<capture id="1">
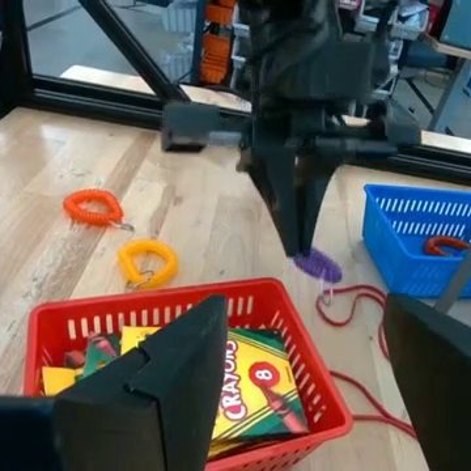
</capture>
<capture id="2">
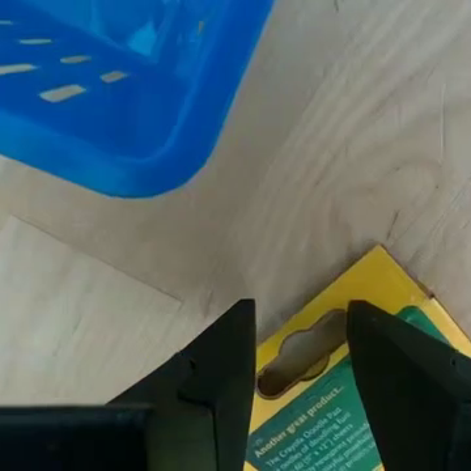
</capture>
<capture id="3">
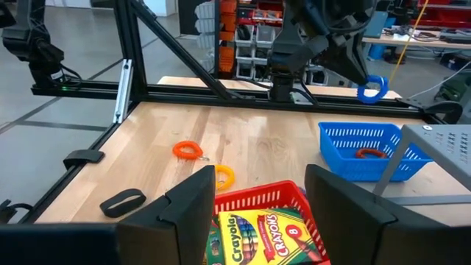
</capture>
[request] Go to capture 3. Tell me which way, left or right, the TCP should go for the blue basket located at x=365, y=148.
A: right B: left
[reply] A
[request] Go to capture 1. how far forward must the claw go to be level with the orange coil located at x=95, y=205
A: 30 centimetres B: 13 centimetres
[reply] A
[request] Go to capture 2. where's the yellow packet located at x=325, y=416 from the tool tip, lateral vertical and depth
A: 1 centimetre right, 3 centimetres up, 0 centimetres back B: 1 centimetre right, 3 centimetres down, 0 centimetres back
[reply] B
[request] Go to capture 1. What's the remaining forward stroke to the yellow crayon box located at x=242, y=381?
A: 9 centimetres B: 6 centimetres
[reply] A
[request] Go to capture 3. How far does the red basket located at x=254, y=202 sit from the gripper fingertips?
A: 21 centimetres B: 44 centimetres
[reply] A
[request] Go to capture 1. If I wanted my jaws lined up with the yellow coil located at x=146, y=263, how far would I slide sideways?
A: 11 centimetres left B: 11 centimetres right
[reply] A
